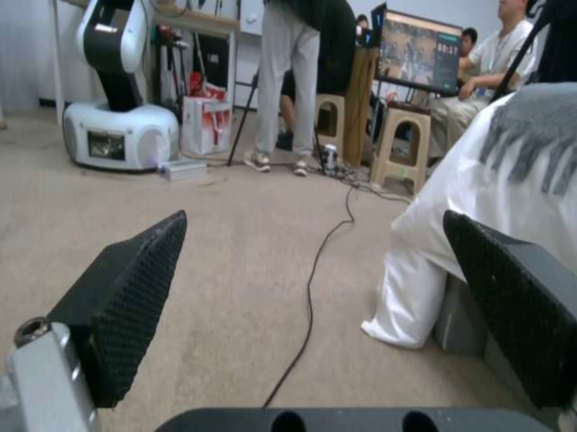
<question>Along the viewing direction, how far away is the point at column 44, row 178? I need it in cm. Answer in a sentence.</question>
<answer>Along the camera's viewing axis, the point at column 44, row 178 is 133.5 centimetres out.</answer>
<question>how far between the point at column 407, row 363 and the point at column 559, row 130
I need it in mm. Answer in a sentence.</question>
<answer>The vector from the point at column 407, row 363 to the point at column 559, row 130 has a length of 496 millimetres.</answer>
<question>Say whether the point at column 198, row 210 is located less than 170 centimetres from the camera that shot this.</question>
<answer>yes</answer>
